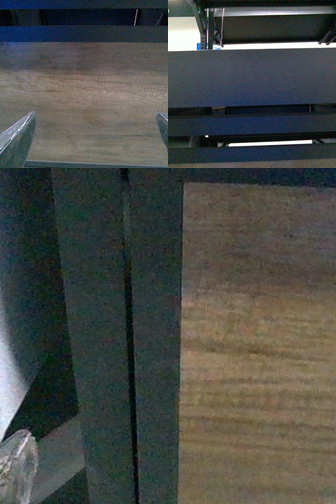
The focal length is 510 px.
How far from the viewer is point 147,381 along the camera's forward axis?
301 millimetres

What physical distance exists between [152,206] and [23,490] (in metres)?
0.17

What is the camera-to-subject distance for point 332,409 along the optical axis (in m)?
0.31

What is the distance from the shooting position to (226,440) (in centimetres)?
32.7

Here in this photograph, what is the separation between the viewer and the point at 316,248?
25.2cm

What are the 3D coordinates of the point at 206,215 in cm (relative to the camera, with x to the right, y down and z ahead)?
(1.9, -5.9, 24.7)

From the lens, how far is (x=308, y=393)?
30.1cm

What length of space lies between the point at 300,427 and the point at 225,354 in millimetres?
73

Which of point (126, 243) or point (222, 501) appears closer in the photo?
point (126, 243)

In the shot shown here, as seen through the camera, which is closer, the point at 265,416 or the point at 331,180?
the point at 331,180

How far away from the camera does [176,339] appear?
0.28m

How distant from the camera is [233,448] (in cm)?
33.1

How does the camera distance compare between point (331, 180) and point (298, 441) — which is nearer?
point (331, 180)

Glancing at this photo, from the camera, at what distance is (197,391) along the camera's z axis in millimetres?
307

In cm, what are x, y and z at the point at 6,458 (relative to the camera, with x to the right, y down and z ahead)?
(-2.7, 2.1, 8.7)

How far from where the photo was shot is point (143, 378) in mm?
299

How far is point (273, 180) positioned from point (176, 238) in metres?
0.05

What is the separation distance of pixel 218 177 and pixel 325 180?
0.05m

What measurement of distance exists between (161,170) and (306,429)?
18.4 cm

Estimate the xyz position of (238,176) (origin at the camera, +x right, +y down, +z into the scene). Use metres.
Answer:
(0.031, -0.071, 0.225)

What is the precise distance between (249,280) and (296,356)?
0.06 meters
